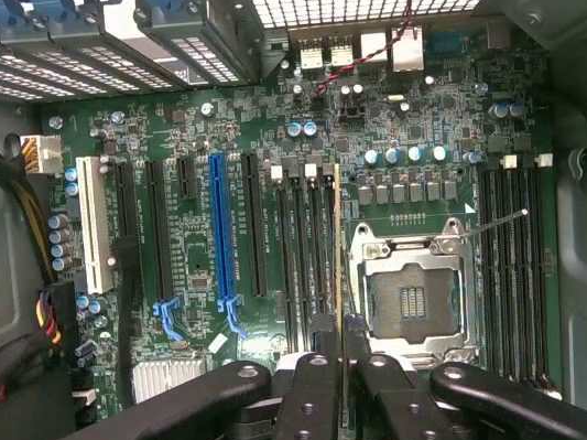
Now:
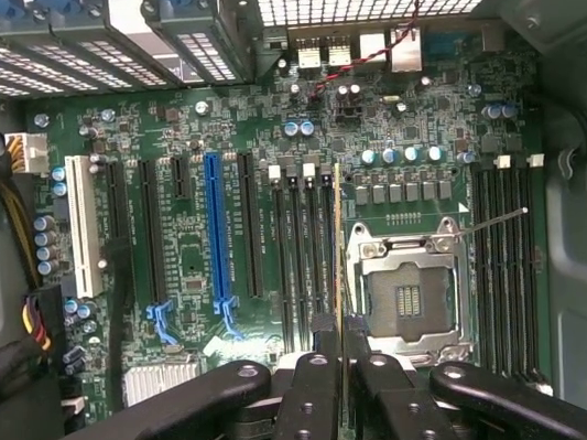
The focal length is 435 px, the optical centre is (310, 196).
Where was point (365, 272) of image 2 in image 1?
[368, 273]
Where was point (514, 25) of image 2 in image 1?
[517, 22]
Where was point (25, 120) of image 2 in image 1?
[41, 123]
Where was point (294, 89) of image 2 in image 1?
[297, 90]
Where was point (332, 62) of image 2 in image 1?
[334, 62]
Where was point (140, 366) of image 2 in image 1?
[148, 361]
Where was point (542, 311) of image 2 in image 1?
[552, 315]
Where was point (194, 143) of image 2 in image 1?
[199, 144]
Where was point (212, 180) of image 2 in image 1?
[216, 180]
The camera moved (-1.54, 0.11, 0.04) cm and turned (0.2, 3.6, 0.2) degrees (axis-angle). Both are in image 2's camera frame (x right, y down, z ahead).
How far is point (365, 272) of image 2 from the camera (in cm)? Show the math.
Same point in image 1: (368, 273)
Lens distortion: small
Corrected for the turn = (368, 273) rotated by (-0.2, -3.6, -0.2) degrees = (341, 274)
Disparity in x = 341 - 365 = -24 px
Pixels from centre = 341 - 310 = 31 px
Depth = (focal length * move right - pixels from centre * move ahead) / disparity = (435 * (-1.54) - 31 * 0.04) / (-24) = (-669.9 - 1.24) / (-24) = -671.14 / (-24) = 28.0 cm
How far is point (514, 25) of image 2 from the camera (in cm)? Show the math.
Same point in image 1: (517, 22)
Lens distortion: small
Corrected for the turn = (517, 22) rotated by (-0.2, -3.6, -0.2) degrees = (484, 28)
Disparity in x = 484 - 514 = -30 px
Pixels from centre = 484 - 310 = 174 px
Depth = (focal length * move right - pixels from centre * move ahead) / disparity = (435 * (-1.54) - 174 * 0.04) / (-30) = (-669.9 - 6.96) / (-30) = -676.86 / (-30) = 22.6 cm
